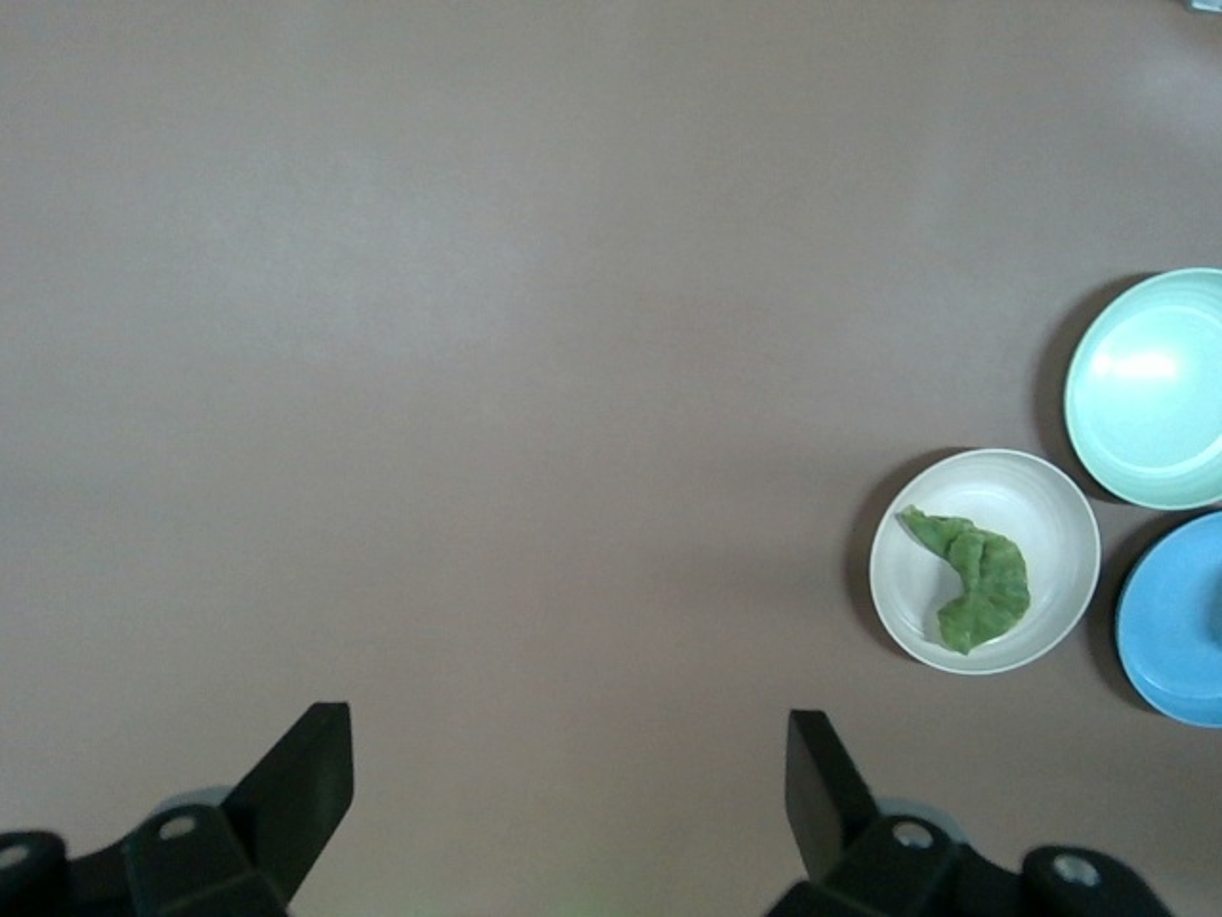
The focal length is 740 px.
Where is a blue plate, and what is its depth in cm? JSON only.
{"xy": [1169, 629], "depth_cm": 65.0}
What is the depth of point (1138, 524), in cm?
64.6
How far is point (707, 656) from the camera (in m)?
0.660
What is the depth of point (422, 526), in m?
0.638
